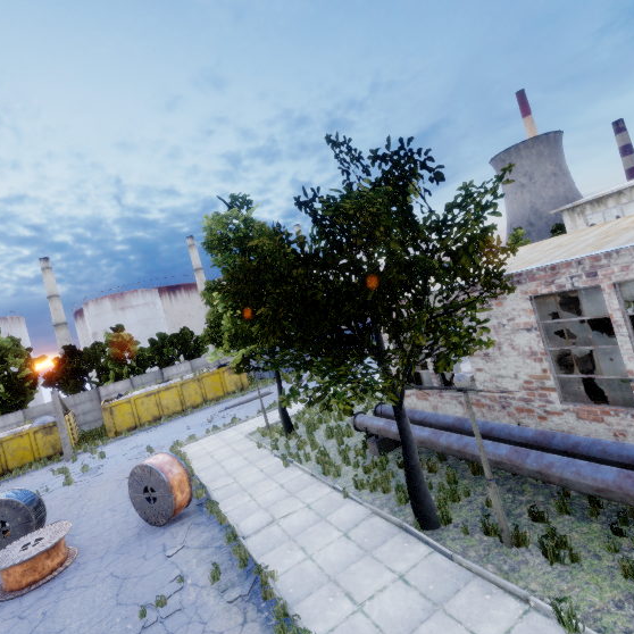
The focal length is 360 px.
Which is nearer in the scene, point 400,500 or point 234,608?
point 234,608

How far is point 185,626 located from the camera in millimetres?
7528

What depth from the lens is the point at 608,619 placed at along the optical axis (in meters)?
5.72

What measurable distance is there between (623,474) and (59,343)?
227 feet

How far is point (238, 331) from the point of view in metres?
16.3

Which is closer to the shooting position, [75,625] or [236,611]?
[236,611]

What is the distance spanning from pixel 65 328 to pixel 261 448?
56.7 m

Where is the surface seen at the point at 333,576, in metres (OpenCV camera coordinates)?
(0.32, 5.40, 7.89)

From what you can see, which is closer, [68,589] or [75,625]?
[75,625]

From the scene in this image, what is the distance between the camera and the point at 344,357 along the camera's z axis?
7010mm

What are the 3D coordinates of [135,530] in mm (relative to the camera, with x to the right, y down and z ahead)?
(-6038, 7028, 12128)

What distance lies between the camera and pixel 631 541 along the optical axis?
6837 millimetres

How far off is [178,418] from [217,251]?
16801 mm

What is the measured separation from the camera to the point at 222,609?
7743 millimetres

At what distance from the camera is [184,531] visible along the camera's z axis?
11128mm

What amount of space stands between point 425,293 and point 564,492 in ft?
19.0

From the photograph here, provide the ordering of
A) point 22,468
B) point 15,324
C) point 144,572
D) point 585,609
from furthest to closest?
point 15,324, point 22,468, point 144,572, point 585,609

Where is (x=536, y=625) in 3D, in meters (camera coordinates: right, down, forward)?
(3.30, 4.64, 5.89)

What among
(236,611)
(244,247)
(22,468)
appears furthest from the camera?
(22,468)

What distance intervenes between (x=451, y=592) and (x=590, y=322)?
19.3 m

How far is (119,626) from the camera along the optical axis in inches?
314

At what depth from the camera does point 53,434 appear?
26.0 metres

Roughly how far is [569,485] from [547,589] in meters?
1.92
